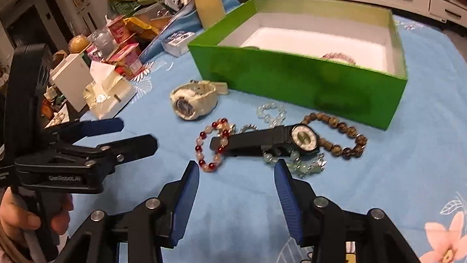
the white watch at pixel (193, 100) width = 3.3 inches
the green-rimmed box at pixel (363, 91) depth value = 6.6 inches
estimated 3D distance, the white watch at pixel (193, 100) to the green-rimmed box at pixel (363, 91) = 7.7 inches
